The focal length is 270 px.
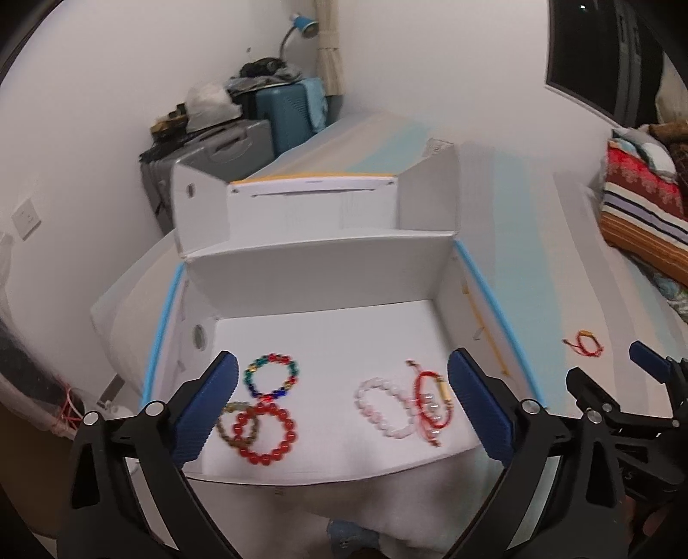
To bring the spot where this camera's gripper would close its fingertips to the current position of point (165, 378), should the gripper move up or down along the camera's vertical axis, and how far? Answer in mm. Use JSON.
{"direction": "down", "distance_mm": 55}

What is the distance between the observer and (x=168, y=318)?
0.221 m

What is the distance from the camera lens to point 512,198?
2.243ft

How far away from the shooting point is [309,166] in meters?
0.761

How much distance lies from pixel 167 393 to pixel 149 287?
0.286 metres

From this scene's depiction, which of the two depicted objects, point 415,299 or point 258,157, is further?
point 258,157

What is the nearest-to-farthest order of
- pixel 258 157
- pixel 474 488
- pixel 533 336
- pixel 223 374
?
pixel 223 374 < pixel 474 488 < pixel 533 336 < pixel 258 157

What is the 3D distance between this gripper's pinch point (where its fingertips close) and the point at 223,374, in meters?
0.060

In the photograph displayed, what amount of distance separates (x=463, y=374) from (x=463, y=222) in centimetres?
55.7

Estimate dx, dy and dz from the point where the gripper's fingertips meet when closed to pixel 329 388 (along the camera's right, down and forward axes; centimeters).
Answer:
(-1.5, 8.9, 16.2)

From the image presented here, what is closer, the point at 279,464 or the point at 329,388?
the point at 279,464

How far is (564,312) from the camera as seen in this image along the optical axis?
36.4 cm

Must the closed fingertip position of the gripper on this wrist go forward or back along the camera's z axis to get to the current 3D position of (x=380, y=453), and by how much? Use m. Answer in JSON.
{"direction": "forward", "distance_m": 0.108}

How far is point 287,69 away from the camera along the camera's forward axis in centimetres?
81.4

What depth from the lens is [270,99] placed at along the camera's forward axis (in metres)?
0.780

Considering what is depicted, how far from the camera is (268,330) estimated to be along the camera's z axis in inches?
13.61

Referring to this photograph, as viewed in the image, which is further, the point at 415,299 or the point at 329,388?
the point at 415,299

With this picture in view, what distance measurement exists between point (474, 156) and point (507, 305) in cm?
78.0

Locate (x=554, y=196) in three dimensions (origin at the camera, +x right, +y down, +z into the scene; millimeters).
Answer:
(799, -324, 714)

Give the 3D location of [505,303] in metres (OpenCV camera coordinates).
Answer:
(0.274, 0.035, 0.383)

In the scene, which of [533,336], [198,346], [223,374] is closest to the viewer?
[223,374]

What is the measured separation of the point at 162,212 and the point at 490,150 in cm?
132.5

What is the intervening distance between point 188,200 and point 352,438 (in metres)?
0.352

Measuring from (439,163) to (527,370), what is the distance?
0.289 m

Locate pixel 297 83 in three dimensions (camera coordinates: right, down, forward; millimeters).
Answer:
(-189, -843, 874)

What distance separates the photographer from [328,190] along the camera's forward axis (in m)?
0.492

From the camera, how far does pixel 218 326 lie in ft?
1.137
